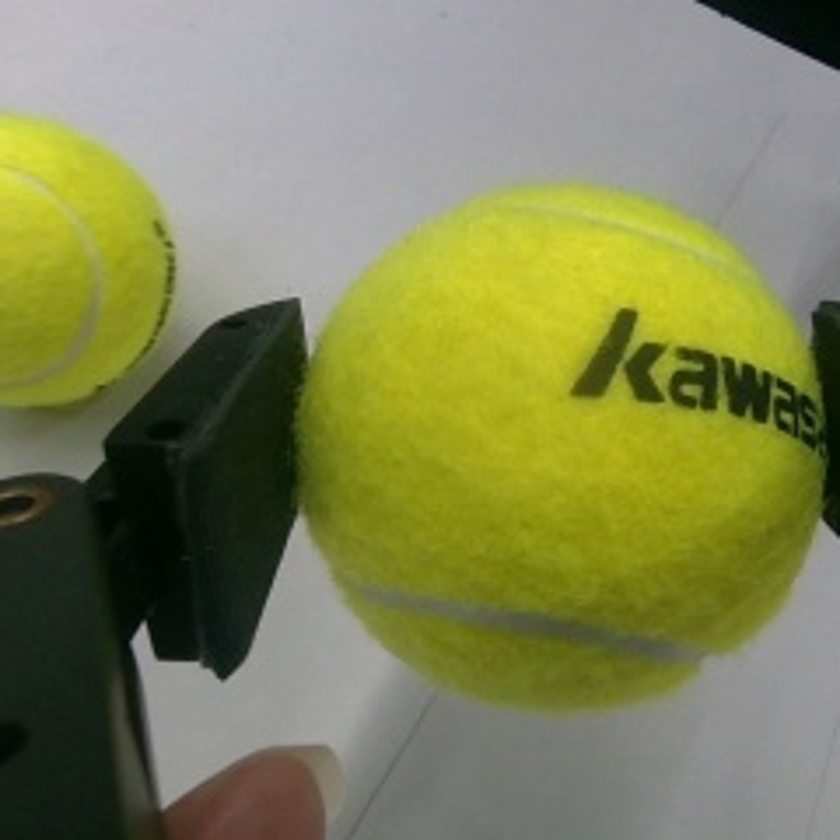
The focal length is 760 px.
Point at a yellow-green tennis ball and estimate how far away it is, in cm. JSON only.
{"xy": [561, 439], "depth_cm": 6.4}
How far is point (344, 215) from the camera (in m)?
0.254
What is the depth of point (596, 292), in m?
0.068
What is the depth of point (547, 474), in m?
0.063
